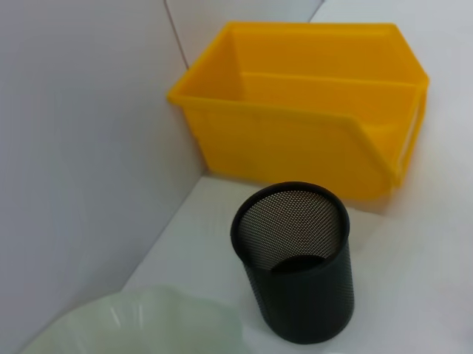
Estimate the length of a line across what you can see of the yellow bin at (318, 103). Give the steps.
Real size ≈ 24.5 cm
Edges: (183, 76), (421, 121)
Size in pixels = √((421 − 183)² + (121 − 76)²) = 242 px
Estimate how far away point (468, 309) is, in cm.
35.1
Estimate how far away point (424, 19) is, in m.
0.651
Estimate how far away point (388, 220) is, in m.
0.426
